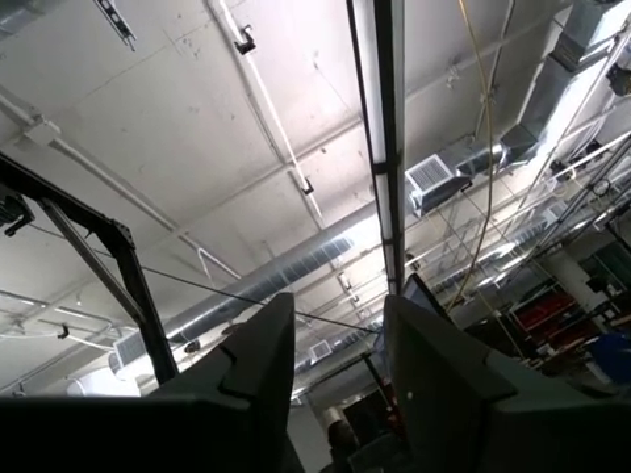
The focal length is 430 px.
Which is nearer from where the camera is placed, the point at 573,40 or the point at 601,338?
the point at 573,40

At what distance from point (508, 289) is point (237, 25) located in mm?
5437

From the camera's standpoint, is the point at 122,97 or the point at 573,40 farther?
the point at 573,40

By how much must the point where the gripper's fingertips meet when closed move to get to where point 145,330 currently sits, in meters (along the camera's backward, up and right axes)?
(-0.756, -0.174, -0.357)

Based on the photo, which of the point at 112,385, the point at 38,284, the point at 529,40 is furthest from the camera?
the point at 112,385

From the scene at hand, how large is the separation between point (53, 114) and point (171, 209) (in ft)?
3.696

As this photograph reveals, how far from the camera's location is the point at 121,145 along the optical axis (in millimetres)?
2520

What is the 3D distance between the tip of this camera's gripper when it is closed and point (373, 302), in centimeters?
621.3

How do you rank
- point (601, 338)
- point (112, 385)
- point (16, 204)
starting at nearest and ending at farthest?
point (16, 204), point (112, 385), point (601, 338)

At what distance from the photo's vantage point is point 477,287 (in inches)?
243.49

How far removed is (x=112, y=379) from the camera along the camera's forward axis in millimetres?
4170

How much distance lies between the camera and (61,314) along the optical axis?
356.7cm

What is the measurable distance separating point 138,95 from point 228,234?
5.406ft

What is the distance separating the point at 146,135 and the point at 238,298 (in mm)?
2034

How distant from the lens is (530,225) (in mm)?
6206

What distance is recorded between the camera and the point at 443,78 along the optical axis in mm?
3394

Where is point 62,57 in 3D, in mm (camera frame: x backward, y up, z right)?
(-1961, 842, -1188)

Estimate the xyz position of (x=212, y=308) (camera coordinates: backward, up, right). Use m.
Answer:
(-4.124, -0.695, -1.003)

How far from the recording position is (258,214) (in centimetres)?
374.2

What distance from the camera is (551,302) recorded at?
602.4cm

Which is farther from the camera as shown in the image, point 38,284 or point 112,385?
point 112,385

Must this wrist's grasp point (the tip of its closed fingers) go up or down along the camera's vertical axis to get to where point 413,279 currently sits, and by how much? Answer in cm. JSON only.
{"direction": "down", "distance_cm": 9.2}

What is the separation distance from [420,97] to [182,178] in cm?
195.8

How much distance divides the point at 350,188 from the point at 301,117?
120.4 centimetres

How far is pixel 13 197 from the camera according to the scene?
2217mm

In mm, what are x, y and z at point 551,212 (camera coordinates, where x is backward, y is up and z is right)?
(-6156, 343, 3337)

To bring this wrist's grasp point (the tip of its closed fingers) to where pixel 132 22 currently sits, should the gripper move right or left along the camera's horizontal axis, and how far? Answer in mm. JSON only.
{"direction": "left", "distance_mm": 879}
